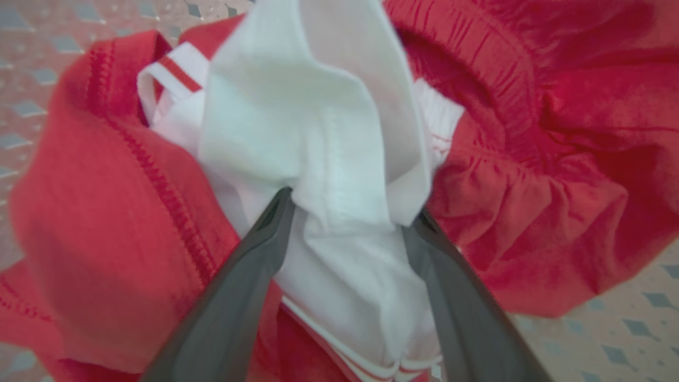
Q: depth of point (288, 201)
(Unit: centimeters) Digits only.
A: 8.8
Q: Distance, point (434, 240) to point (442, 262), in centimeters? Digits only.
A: 0.7
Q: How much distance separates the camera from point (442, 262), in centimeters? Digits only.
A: 7.1
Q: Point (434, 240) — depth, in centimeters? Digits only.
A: 7.6
